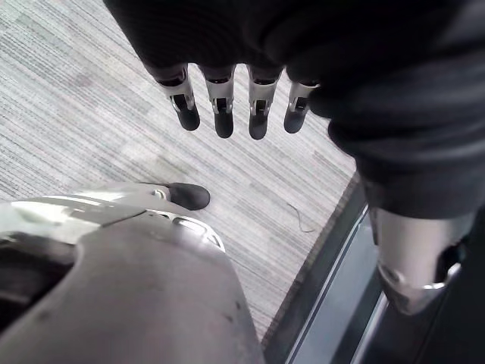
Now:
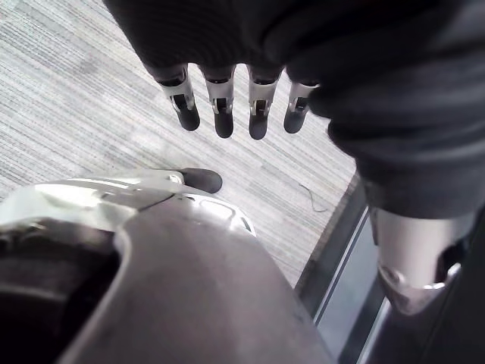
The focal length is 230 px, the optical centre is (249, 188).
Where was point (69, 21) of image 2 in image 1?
[68, 36]
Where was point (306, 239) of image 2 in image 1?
[292, 259]
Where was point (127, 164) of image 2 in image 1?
[115, 176]
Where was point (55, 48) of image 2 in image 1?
[53, 60]
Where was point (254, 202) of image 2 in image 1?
[241, 219]
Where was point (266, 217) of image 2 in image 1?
[252, 235]
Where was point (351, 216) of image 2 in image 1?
[337, 238]
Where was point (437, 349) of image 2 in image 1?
out of view
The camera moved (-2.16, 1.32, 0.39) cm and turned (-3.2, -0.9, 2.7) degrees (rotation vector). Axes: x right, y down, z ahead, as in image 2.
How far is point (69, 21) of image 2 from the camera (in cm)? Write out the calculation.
In image 1: (68, 36)
Lens distortion: small
With the camera's turn undone = (68, 36) rotated by (3.2, 0.9, -2.7) degrees = (60, 28)
Parallax in x = 60 − 69 = -9 px, too small to triangulate
Estimated depth ≈ 51.1 cm
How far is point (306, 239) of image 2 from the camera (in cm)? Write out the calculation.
In image 1: (292, 259)
Lens distortion: small
With the camera's turn undone = (292, 259) rotated by (3.2, 0.9, -2.7) degrees = (298, 243)
Parallax in x = 298 − 306 = -8 px, too small to triangulate
Estimated depth ≈ 65.5 cm
